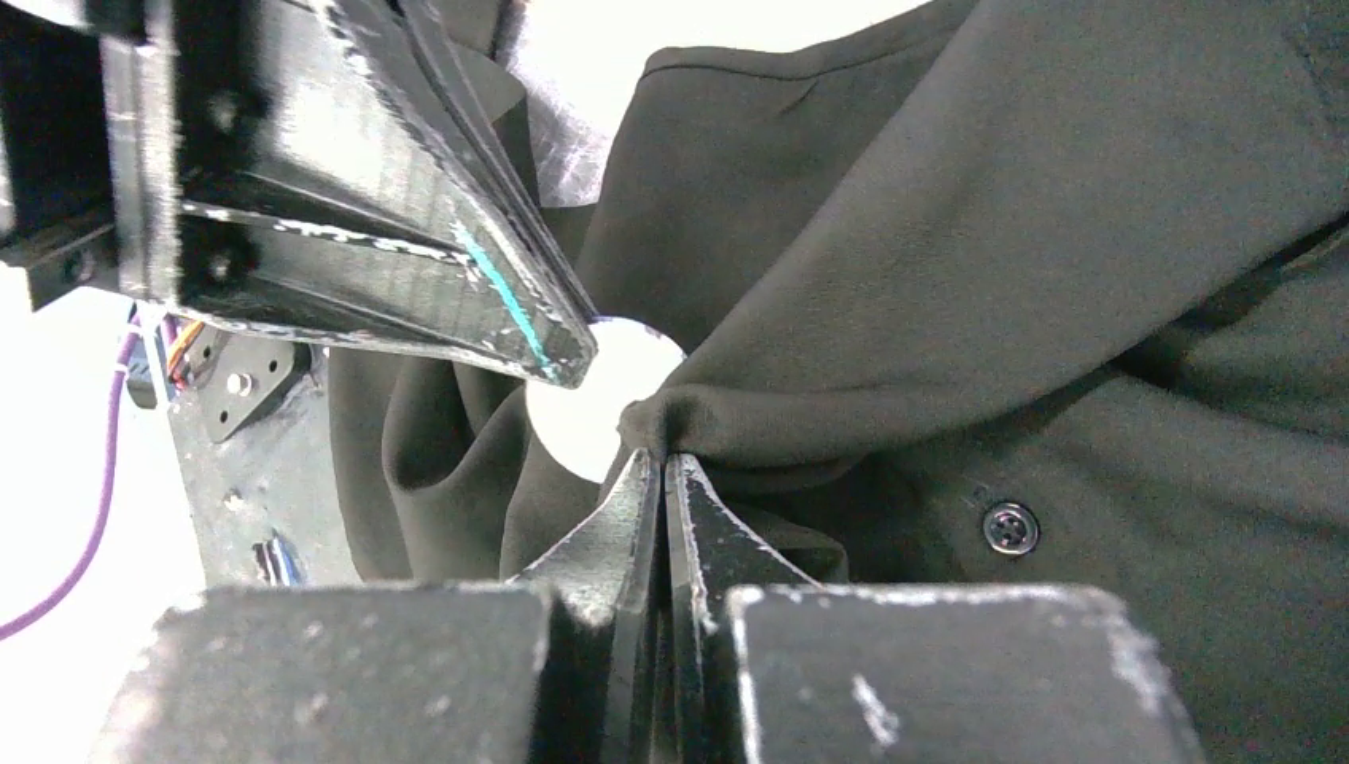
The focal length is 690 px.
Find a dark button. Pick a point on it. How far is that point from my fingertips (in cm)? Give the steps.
Where the fingertips would meet: pixel (663, 462), depth ≈ 15.0 cm
Dark button: pixel (1009, 521), depth ≈ 16.5 cm
Ahead = object depth − fingertip depth = 16.5 − 15.0 = 1.5 cm
Right of the fingertips ≈ 8.3 cm
Down from the fingertips ≈ 1.6 cm
Straight-line distance = √(ahead² + right² + down²) = √(1.5² + 8.3² + 1.6²) = 8.6 cm
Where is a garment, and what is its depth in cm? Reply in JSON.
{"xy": [971, 222], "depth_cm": 15.0}
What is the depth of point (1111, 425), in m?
0.155
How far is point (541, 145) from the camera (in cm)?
27.2
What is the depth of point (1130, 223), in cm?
14.6
